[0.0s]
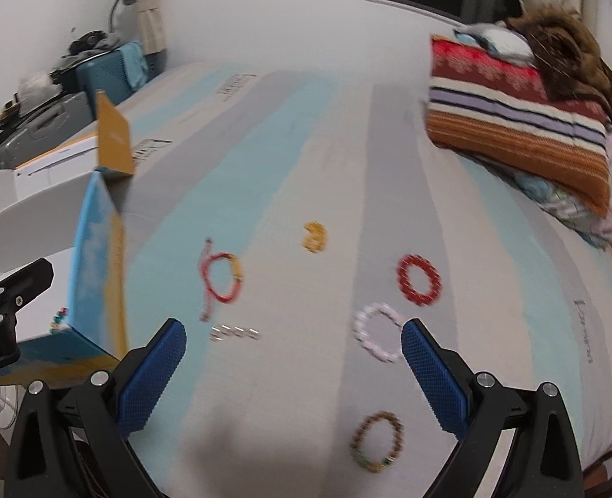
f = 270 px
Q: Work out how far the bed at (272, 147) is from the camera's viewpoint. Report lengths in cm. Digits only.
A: 57.3
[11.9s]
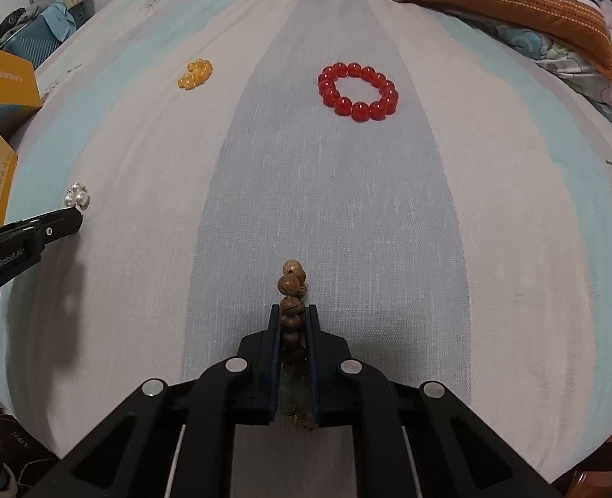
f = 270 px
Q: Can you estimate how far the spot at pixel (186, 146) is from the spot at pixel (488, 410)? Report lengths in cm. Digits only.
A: 25.3
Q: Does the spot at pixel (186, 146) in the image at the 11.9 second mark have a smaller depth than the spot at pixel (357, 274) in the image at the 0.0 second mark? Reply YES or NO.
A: YES
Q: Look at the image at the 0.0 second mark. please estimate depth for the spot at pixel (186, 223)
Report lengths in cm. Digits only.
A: 38.1
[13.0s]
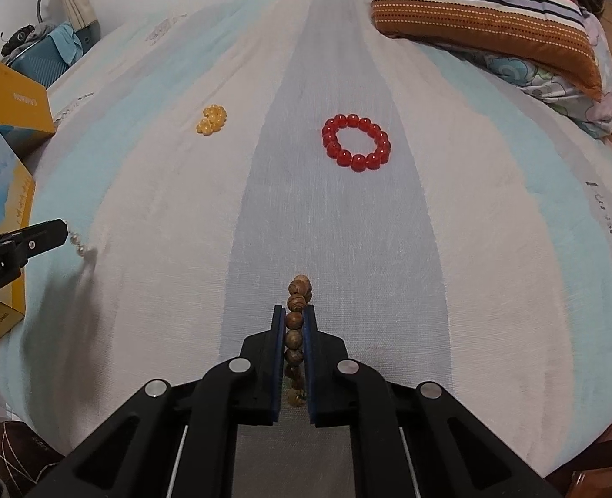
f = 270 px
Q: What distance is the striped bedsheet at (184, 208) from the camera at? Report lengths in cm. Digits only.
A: 20.2
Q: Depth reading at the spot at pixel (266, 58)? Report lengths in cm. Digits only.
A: 38.8
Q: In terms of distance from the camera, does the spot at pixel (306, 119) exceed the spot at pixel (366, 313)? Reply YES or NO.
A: YES
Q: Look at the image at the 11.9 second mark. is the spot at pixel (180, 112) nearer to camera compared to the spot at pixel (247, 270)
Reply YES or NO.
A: NO
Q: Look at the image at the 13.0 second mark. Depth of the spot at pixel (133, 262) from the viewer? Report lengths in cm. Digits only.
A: 17.7
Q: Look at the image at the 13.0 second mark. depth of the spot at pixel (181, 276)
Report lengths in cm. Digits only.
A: 17.2
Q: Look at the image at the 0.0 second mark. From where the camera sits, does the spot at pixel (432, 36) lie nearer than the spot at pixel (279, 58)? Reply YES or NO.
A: YES
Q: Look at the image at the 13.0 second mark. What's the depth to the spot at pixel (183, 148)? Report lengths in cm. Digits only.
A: 24.2
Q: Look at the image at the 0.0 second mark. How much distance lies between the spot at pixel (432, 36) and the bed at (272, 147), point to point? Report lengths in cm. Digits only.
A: 68.5
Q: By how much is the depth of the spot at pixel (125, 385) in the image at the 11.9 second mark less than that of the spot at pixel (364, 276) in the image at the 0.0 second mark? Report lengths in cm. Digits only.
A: 24.4
